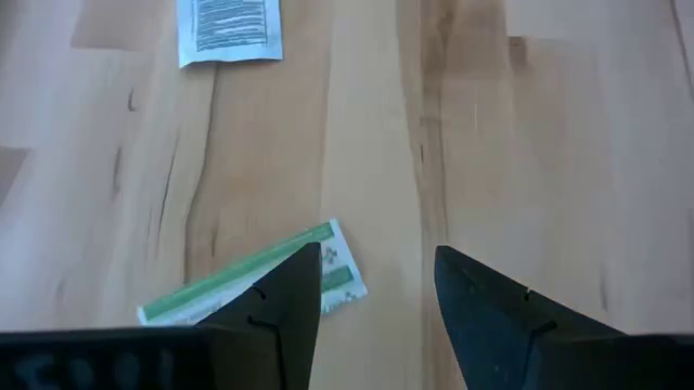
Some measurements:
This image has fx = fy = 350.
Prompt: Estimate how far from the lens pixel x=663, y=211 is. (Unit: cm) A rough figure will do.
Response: 15 centimetres.

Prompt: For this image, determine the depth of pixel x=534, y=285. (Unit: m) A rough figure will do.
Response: 0.14 metres.

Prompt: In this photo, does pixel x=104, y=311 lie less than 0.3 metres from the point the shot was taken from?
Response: Yes.

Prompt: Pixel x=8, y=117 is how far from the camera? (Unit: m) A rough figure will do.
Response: 0.16 metres.

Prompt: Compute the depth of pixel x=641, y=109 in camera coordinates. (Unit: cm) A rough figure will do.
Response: 16 centimetres.

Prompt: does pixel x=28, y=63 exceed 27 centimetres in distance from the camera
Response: No.

